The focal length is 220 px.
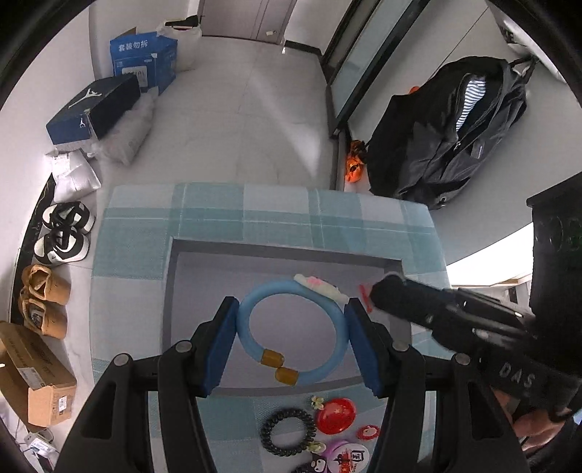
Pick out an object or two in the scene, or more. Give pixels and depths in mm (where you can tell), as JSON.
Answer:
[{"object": "red disc", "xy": [335, 416], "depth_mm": 163}, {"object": "blue bracelet", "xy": [291, 369]}, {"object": "black coil tie", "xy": [289, 431]}, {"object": "checked cloth", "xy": [273, 215], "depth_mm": 223}, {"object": "grey tray", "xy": [171, 291], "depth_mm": 129}]

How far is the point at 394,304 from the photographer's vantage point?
4.36 inches

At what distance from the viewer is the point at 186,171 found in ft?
2.266

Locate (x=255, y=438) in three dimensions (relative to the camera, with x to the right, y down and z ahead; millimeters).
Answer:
(-30, 166, 140)

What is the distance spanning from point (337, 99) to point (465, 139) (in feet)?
3.026

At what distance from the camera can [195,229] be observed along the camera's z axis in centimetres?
19.4

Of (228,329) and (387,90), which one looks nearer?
(228,329)

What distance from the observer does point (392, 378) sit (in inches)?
2.40

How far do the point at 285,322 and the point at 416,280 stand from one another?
180 millimetres

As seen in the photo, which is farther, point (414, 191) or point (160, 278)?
point (414, 191)

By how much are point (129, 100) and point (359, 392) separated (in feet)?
3.458

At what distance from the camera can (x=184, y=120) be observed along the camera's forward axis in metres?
0.774

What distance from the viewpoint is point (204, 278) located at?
178 mm

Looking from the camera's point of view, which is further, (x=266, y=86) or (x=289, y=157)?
(x=266, y=86)

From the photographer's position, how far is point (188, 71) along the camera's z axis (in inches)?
36.71

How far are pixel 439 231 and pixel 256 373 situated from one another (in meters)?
0.521

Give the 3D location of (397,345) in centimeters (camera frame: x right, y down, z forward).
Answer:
(4.1, 3.7, 7.3)

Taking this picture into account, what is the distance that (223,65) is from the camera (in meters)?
1.044
